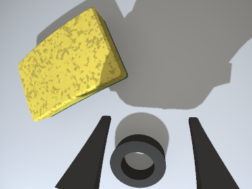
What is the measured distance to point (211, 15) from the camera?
0.115 m

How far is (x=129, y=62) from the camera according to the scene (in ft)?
0.444

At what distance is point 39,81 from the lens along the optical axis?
12.1 cm

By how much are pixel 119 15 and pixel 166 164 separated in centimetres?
16.6

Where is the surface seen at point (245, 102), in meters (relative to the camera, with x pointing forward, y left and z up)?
(0.112, -0.125, -0.008)

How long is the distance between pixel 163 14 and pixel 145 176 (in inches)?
6.47

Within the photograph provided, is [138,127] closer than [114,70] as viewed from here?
No

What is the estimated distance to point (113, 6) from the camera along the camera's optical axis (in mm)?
136

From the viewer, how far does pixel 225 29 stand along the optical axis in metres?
0.112

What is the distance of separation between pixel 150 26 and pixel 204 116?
106 mm

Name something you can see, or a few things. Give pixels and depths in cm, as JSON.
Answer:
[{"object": "sponge", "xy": [70, 66], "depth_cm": 11.3}]

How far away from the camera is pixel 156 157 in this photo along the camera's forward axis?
0.116m

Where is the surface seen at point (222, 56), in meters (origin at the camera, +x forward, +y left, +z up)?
(0.116, -0.096, 0.040)

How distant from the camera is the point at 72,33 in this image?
111 mm

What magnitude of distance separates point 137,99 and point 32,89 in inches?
4.30

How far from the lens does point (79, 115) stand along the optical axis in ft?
0.490
